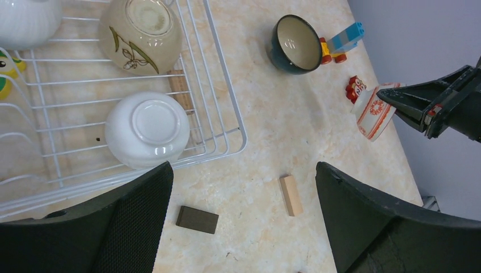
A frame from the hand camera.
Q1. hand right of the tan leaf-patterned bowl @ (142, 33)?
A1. yep

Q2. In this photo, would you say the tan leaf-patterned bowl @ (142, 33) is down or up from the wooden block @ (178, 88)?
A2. up

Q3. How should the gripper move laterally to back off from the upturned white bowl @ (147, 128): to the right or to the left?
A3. right

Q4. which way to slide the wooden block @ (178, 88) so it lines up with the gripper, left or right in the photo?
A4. right

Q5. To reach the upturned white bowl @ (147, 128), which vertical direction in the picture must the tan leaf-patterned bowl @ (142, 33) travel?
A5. down

